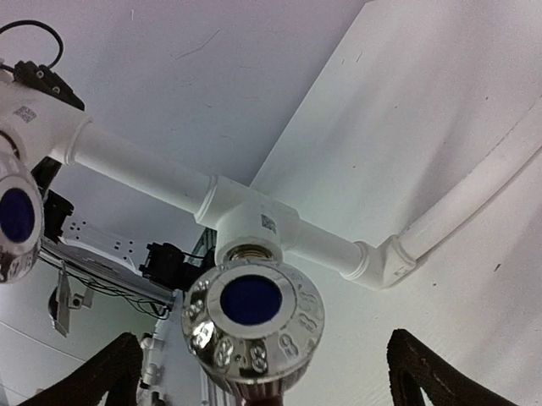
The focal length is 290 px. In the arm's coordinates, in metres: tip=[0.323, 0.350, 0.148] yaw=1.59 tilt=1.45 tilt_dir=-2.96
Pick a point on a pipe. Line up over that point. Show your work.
Pipe: pixel (450, 216)
Spot straight below the gripper: (271, 349)
Gap right in the image ≈ 0.059 m
Gap up in the image ≈ 0.100 m
Image right, in the arm's axes = (cos(yaw), sin(yaw)) = (cos(1.59), sin(1.59)) = (-0.019, 1.000)
Image up, in the arm's axes = (-sin(yaw), cos(yaw)) = (-1.000, -0.019)
Move = gap right · image right + gap up · image up = 0.059 · (-0.019, 1.000) + 0.100 · (-1.000, -0.019) = (-0.101, 0.057) m
Target = tip + move = (0.323, 0.350) + (-0.101, 0.057) = (0.222, 0.407) m
Length of the move = √((-0.101)² + 0.057²) = 0.116 m
Already lined up (within 0.02 m)? 0.116 ≥ 0.02, so no
